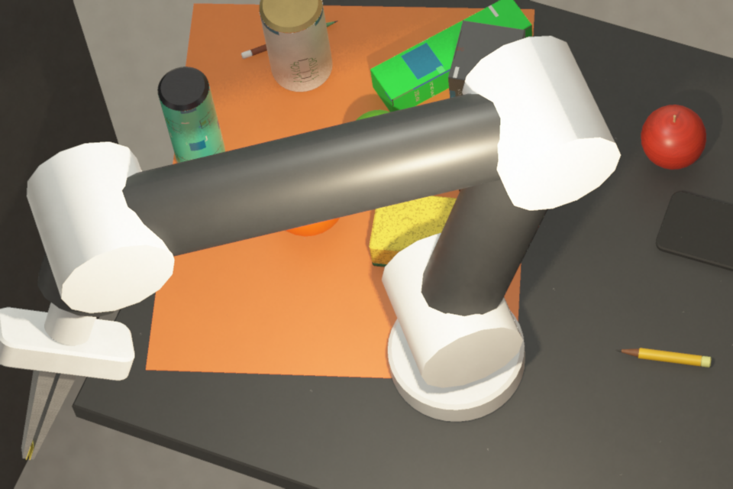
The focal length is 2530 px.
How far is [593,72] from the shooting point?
2.696 meters

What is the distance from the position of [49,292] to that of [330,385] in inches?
15.51

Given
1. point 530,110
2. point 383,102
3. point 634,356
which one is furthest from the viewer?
point 383,102

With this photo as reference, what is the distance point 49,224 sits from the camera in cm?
221.5

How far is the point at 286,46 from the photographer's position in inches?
103.58

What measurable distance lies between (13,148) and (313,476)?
2.701 feet

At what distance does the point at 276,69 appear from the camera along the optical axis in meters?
2.687

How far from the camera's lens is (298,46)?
2632mm

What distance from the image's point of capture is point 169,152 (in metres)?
3.733

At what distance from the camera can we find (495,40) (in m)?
2.462

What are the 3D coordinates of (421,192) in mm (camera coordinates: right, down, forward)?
(47, -45, 2201)

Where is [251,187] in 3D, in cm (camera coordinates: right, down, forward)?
(-9.9, -4.9, 219.2)

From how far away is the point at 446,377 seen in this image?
2.433m

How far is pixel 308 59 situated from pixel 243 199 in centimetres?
49.2

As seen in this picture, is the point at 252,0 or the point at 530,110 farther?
the point at 252,0

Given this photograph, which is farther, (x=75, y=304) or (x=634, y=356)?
(x=634, y=356)

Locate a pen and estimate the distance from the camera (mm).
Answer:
[668,357], 2515 mm

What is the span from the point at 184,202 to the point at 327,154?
0.131 m
